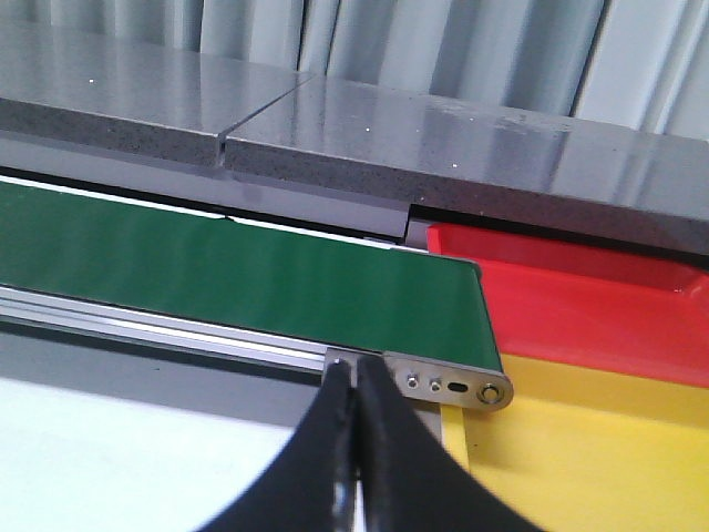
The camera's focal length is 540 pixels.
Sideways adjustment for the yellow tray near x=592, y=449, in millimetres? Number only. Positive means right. 161
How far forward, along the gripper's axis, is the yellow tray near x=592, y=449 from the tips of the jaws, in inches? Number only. 7.9
